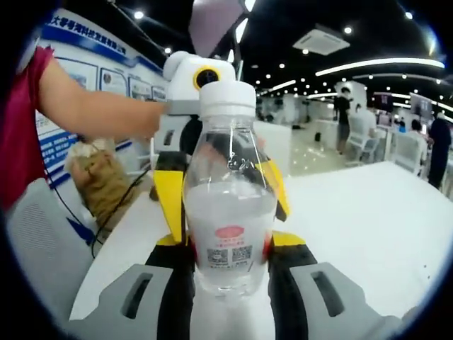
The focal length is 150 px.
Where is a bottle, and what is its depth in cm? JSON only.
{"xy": [230, 183], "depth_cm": 6.6}
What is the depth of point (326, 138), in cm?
368.7
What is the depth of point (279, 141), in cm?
182.3
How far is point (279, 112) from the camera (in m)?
4.61
